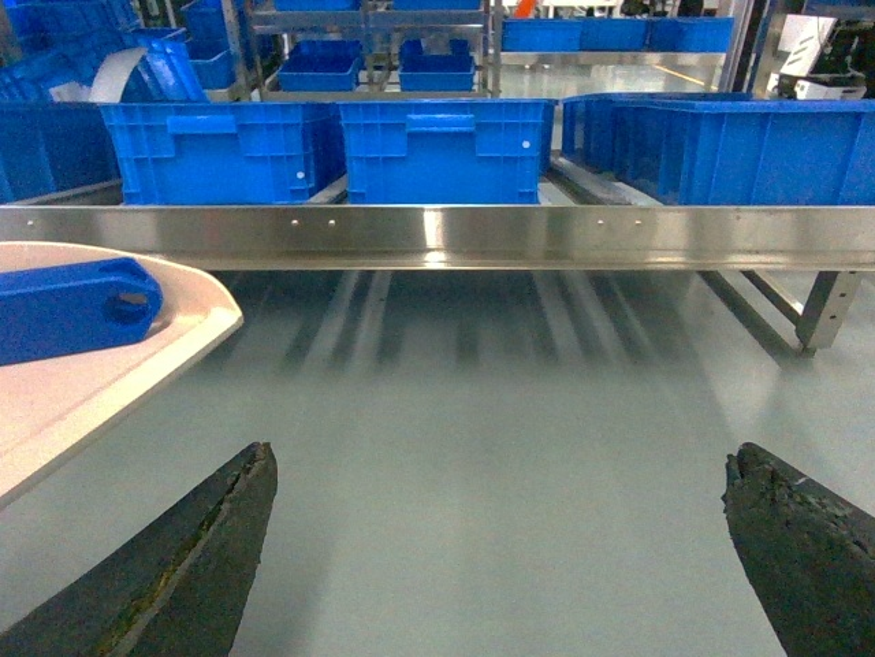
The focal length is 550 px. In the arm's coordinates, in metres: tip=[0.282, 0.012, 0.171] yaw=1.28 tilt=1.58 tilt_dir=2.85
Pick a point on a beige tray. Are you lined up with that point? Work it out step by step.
Beige tray: pixel (59, 403)
Where the gripper would land if lowered straight down: below the image
Offset right in the image: about -0.209 m
Offset up in the image: about 0.145 m
Image right, in the arm's axes = (cos(yaw), sin(yaw)) = (cos(1.28), sin(1.28)) = (0.287, 0.958)
Image up, in the arm's axes = (-sin(yaw), cos(yaw)) = (-0.958, 0.287)
Move = offset right * image right + offset up * image up = -0.209 * (0.287, 0.958) + 0.145 * (-0.958, 0.287) = (-0.199, -0.159) m
Goal = tip + move = (0.282, 0.012) + (-0.199, -0.159) = (0.083, -0.147) m
Distance to move = sqrt((-0.199)^2 + (-0.159)^2) = 0.255 m
Lined up (within 0.02 m)? 0.255 >= 0.02, so no
